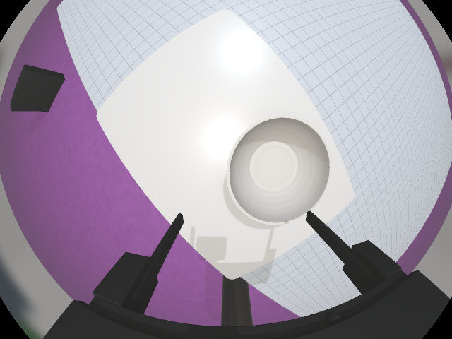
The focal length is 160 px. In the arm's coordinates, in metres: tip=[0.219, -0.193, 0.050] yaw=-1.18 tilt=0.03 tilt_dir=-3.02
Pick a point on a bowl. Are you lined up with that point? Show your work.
Bowl: pixel (278, 169)
Where the gripper would land: (241, 194)
Offset right in the image ≈ 0.048 m
Offset up in the image ≈ 0.025 m
Image right, in the arm's axes = (cos(yaw), sin(yaw)) = (cos(-1.18), sin(-1.18)) = (0.381, -0.925)
Image up, in the arm's axes = (-sin(yaw), cos(yaw)) = (0.925, 0.381)
Move = offset right × image right + offset up × image up = 0.048 × (0.381, -0.925) + 0.025 × (0.925, 0.381) = (0.041, -0.035) m
Target = tip + move = (0.219, -0.193) + (0.041, -0.035) = (0.260, -0.228) m
Distance to move = √(0.041² + (-0.035)²) = 0.054 m
Lined up (within 0.02 m)? 0.054 ≥ 0.02, so no
